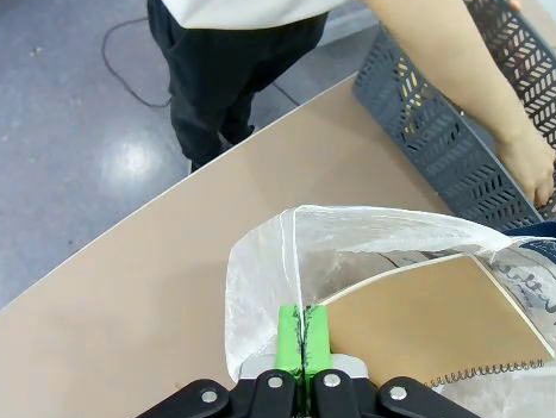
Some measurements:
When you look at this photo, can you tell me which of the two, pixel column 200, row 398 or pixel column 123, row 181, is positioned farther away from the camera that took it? pixel column 123, row 181
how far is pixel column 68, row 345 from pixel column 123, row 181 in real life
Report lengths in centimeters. 100.3
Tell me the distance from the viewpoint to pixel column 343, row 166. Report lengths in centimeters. 48.4
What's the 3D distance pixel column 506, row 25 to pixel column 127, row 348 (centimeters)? 59.3
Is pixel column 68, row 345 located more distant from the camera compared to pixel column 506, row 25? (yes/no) No.
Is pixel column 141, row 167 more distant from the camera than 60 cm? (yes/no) Yes.
